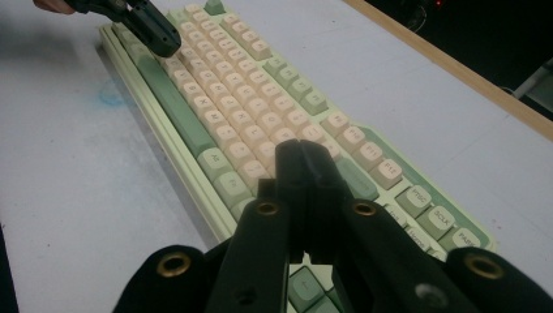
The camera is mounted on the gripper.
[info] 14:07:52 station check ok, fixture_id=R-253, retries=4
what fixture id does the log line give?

the fixture id is R-253.

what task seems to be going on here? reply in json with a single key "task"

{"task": "using grippers to handle or press keys on a keyboard"}

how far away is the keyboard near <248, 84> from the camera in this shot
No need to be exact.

254 mm

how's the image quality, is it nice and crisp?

not really, a bit soft and grainy

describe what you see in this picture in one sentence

a black gripper is held over a pale green and cream keyboard on a light tabletop, with another dark gripper-like tool reaching in from the upper left.

